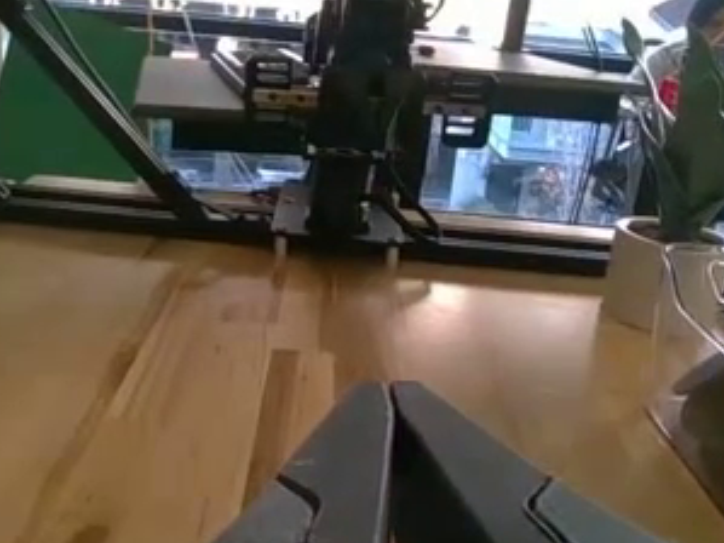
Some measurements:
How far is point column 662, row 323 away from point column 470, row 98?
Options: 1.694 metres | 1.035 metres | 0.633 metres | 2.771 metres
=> 0.633 metres
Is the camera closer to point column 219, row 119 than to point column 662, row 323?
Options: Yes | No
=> No
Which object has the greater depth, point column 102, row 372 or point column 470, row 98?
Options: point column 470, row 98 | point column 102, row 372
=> point column 470, row 98
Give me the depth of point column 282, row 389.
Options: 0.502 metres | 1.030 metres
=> 0.502 metres
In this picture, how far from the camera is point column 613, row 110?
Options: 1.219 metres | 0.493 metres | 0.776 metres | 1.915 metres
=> 1.219 metres
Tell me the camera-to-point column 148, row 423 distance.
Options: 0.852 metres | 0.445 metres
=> 0.445 metres
